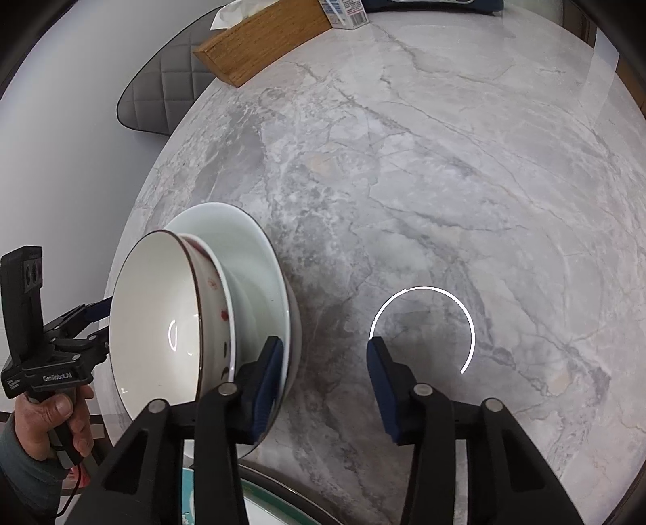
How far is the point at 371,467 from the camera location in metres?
0.126

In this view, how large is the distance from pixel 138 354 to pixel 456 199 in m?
0.241

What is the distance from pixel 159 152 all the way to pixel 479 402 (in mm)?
1010

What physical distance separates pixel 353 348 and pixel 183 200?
9.96 inches

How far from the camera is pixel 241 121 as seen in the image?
9.71 inches

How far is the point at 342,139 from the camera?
18.3cm

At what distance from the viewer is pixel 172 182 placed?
27.8cm

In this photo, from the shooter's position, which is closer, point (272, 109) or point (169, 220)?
point (272, 109)

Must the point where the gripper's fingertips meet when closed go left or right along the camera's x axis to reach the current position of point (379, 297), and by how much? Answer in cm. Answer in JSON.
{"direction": "right", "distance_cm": 3.3}

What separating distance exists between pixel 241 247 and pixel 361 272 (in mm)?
75

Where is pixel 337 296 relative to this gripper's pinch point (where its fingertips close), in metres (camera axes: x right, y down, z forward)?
(0.008, -0.026, 0.030)

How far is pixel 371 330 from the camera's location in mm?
146

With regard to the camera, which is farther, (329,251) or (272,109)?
(272,109)

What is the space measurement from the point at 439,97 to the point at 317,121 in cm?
11.7

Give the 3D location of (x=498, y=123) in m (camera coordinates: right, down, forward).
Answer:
(0.144, -0.129, 0.135)

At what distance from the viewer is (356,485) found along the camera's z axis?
0.411ft

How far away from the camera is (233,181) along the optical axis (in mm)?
221

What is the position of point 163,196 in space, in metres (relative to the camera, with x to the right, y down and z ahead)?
(-0.222, -0.116, 0.279)

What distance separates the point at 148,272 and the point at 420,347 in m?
0.174

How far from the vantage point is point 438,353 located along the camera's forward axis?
129 mm

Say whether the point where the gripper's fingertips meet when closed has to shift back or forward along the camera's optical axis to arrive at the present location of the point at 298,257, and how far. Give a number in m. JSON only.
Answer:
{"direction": "forward", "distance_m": 0.046}

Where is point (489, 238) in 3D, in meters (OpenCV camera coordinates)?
(0.103, -0.026, 0.129)

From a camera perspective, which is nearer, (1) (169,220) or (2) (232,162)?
(2) (232,162)

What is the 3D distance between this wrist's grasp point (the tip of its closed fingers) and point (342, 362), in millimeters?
27

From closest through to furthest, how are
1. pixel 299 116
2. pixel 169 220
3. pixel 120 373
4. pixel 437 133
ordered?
pixel 120 373, pixel 437 133, pixel 299 116, pixel 169 220

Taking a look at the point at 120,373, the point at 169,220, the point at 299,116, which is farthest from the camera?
the point at 169,220

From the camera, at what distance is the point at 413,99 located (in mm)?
168
